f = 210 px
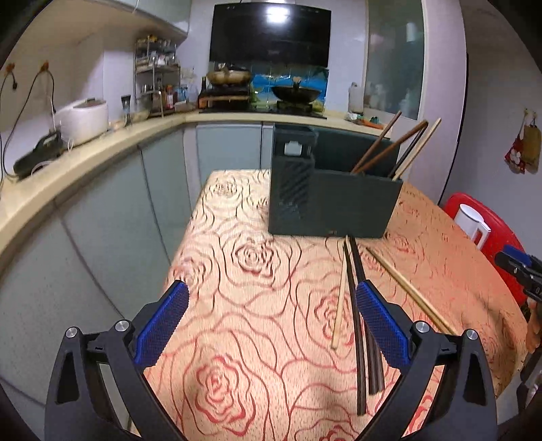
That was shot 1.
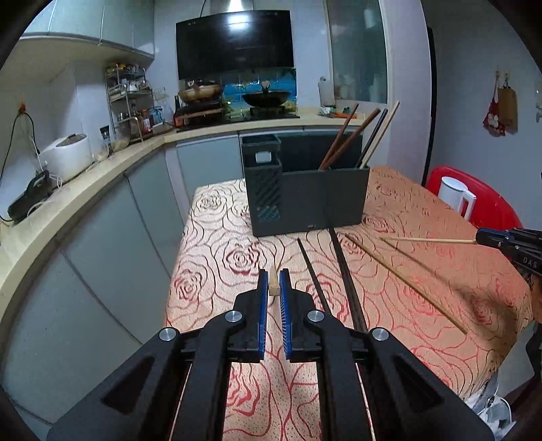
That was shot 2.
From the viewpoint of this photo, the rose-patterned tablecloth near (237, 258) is 13 inches away.
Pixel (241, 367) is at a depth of 7 inches.
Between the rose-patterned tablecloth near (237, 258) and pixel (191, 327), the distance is 5 inches.
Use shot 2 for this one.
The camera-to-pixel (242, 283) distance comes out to 11 inches.
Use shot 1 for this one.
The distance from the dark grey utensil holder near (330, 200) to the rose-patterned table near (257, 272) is 6 inches.
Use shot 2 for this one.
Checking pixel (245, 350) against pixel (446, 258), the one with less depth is pixel (245, 350).
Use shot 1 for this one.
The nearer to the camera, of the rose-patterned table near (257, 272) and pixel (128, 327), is pixel (128, 327).
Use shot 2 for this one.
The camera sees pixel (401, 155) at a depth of 37 inches.
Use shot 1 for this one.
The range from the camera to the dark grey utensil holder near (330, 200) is 12 inches.
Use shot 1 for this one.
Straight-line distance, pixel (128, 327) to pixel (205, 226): 11 inches.
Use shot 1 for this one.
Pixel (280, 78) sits 51 inches from the camera.
